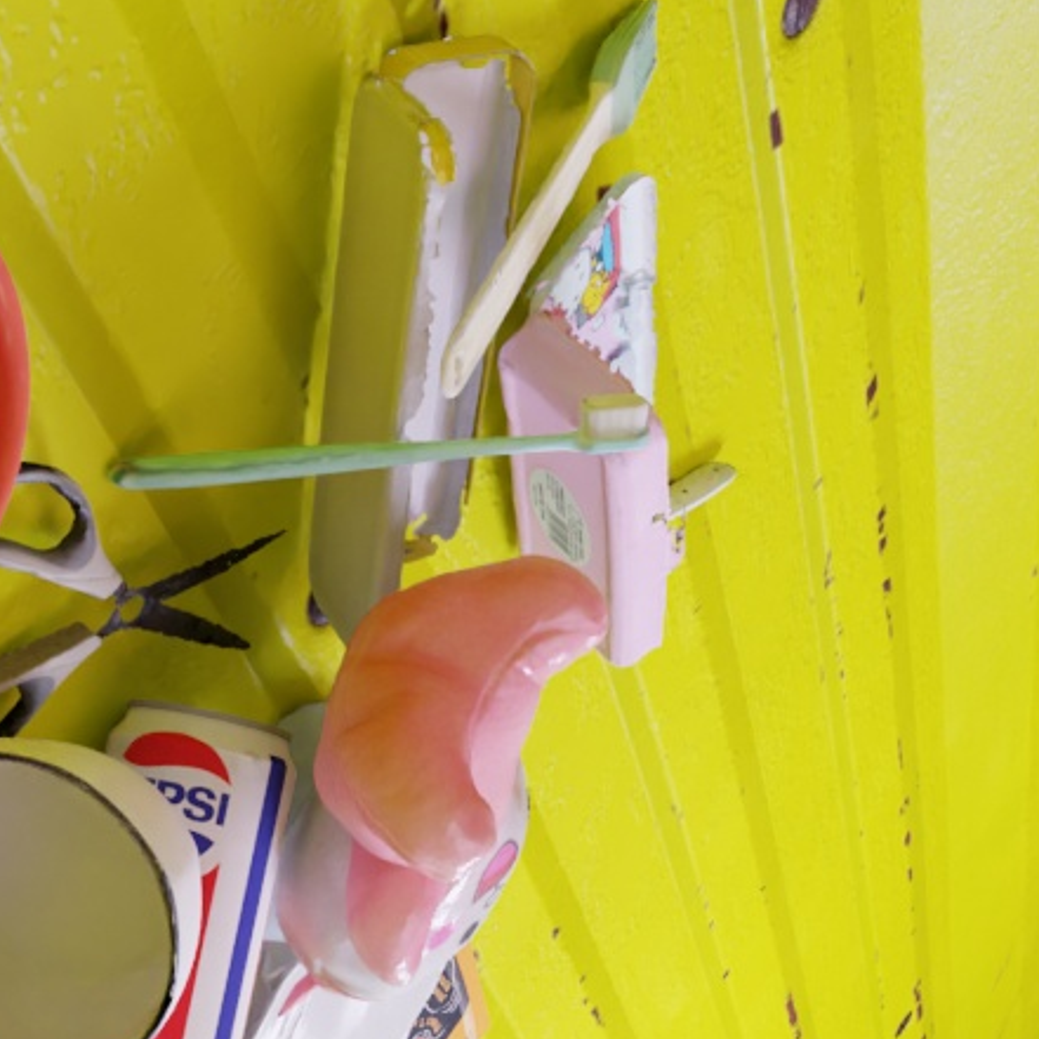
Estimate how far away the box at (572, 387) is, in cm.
88.4
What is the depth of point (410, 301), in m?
0.724
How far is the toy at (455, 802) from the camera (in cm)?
79.1
